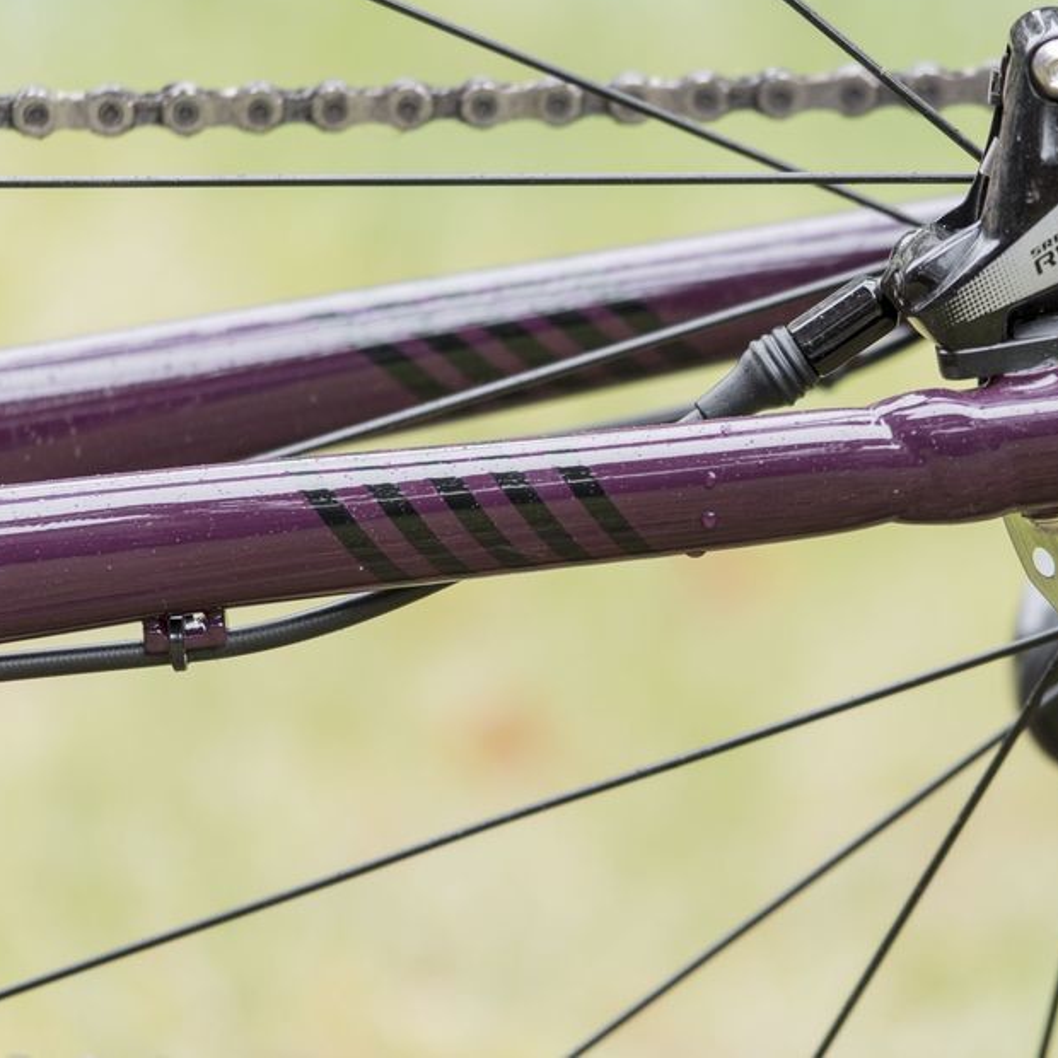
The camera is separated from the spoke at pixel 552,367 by 27 inches.
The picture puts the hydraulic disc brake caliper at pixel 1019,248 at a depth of 24 inches.
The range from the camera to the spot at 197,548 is 23 inches.
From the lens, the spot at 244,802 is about 38 inches away.
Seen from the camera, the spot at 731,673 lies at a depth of 40 inches.
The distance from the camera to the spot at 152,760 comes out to 39 inches.
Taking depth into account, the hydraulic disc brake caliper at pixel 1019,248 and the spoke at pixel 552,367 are 4 inches apart.
